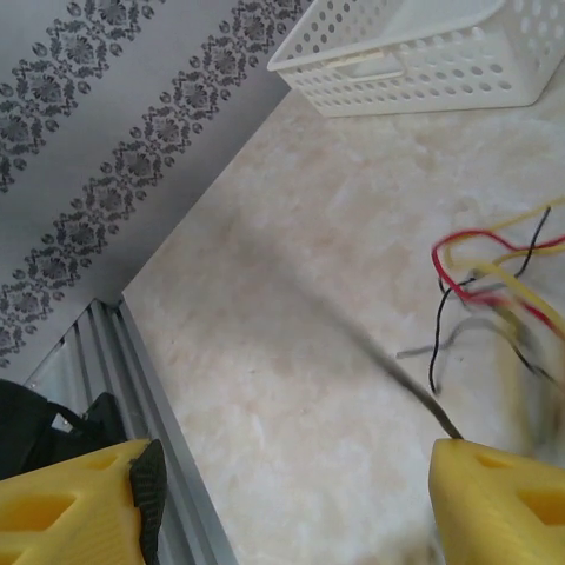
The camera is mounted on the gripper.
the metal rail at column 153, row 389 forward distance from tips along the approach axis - 11.3 inches.
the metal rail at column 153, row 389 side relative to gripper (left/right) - Left.
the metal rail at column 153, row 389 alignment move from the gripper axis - Left 5.3 inches, down 8.2 inches.
